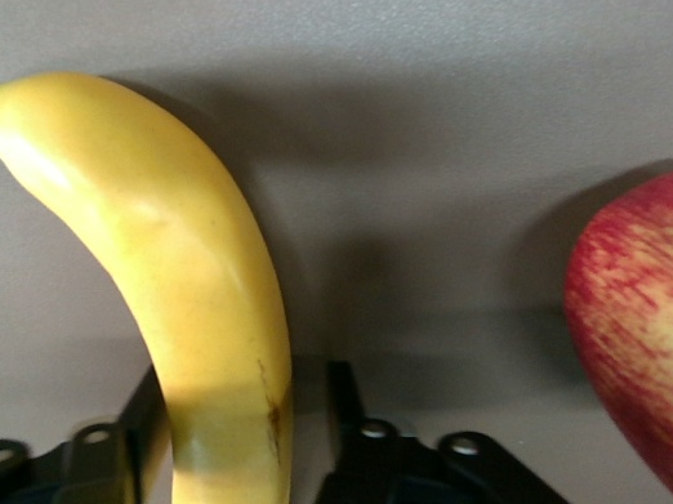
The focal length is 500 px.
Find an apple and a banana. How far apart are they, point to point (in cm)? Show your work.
Apple: at (629, 266), depth ≈ 10.4 cm
Banana: at (121, 172), depth ≈ 11.6 cm
Offset in the image plane ≈ 11.2 cm
Depth offset = 11.6 - 10.4 = 1.2 cm
Distance = √(offset in the image plane² + depth offset²) = √(11.2² + 1.2²) = 11.3 cm
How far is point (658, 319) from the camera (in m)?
0.10
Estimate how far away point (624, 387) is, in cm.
10.3
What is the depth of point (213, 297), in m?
0.12
